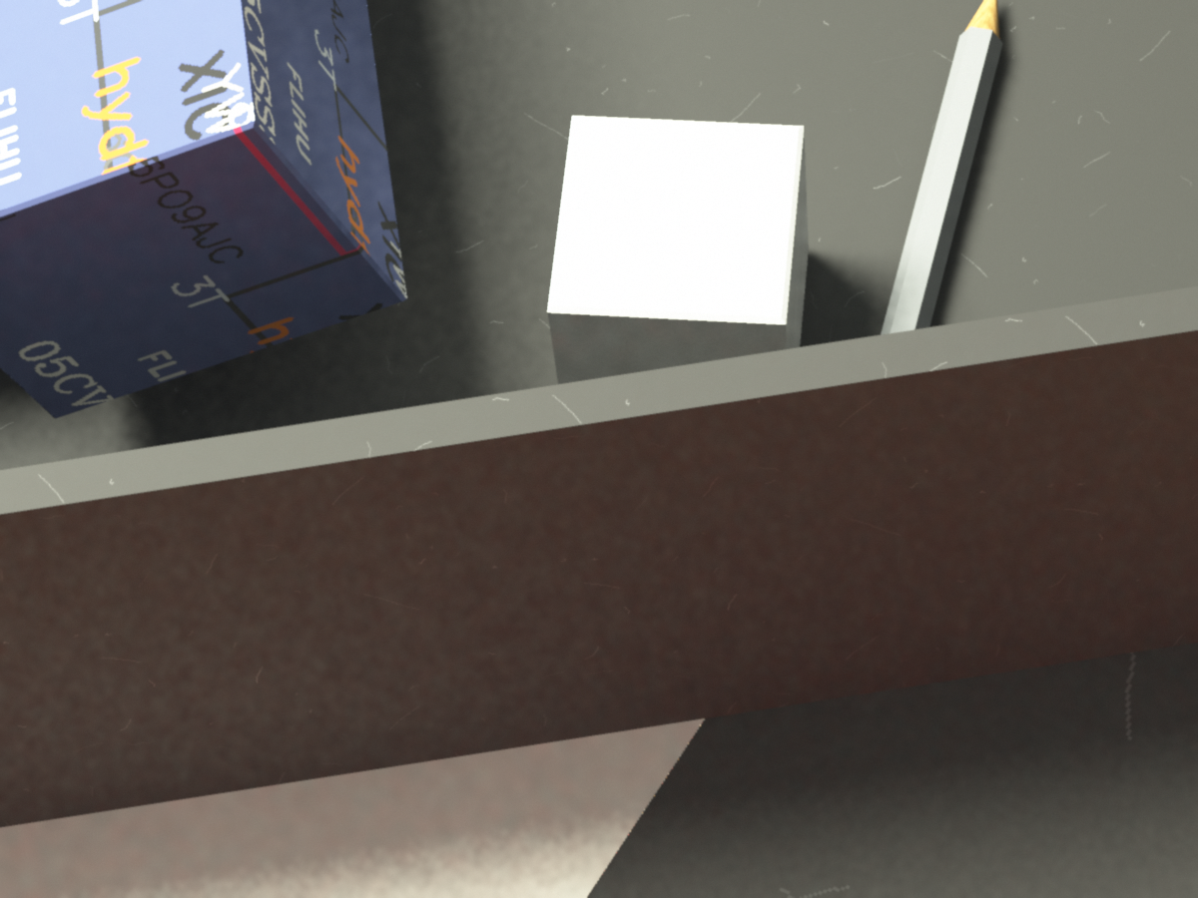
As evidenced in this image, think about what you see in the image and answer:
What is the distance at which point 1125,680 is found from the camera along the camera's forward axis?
2.560ft

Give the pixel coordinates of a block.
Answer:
(677, 244)

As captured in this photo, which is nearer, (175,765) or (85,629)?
(85,629)

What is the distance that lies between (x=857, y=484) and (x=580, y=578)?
0.180ft

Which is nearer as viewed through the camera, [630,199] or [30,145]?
[30,145]

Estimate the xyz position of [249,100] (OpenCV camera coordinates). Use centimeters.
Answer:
(-6.4, -6.4, 72.1)

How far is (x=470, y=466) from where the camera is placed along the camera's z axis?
0.685 m

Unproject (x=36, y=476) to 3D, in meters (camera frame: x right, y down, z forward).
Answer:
(-0.097, 0.005, 0.680)

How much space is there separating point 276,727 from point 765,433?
128 millimetres

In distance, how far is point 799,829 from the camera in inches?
30.28

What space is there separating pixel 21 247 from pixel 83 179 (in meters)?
0.023

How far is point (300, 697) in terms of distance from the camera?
2.463 feet

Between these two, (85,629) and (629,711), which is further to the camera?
(629,711)

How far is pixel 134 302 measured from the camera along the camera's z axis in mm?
761

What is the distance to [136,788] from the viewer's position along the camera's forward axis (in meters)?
0.774

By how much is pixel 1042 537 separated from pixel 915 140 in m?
0.136

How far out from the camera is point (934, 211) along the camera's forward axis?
82.4cm

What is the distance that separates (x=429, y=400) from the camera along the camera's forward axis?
0.820 meters
